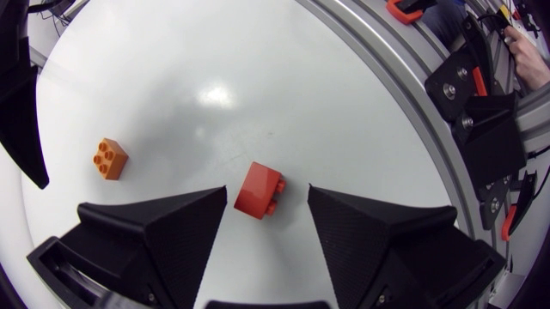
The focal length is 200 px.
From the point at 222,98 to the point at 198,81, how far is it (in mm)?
32

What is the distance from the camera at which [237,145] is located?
0.503 feet

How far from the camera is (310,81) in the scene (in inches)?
6.24

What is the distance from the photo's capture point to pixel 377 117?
0.479ft

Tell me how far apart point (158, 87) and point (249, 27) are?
4.47 inches

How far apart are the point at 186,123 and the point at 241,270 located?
134mm

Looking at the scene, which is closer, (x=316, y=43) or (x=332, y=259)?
(x=332, y=259)

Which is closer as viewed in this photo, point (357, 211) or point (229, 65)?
point (357, 211)

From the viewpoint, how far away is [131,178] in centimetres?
15.8

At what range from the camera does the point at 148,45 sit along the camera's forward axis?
19.2 centimetres

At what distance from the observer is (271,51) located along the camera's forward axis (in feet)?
0.554

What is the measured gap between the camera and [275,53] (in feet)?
0.551

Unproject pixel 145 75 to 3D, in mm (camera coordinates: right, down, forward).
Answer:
(-135, -72, 181)

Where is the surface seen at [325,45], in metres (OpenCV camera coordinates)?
(0.056, -0.089, 0.165)

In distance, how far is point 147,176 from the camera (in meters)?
0.156

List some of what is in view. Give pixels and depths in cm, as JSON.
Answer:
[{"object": "red brick", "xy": [257, 186], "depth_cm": 11.5}]

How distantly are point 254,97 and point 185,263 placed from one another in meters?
0.132

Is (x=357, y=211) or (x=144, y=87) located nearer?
(x=357, y=211)
